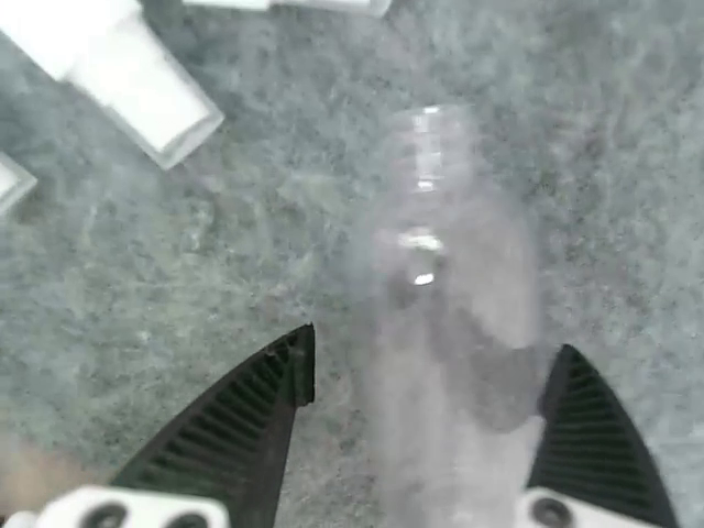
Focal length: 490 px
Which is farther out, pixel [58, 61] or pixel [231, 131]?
Looks like pixel [231, 131].
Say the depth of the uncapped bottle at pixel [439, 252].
The uncapped bottle at pixel [439, 252] sits about 13.7 cm away.
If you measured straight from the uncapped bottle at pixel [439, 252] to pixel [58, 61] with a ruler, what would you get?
The distance is about 9.6 cm.
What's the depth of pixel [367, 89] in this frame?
That's 12.2 cm.
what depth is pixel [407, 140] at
Around 12.7 cm.
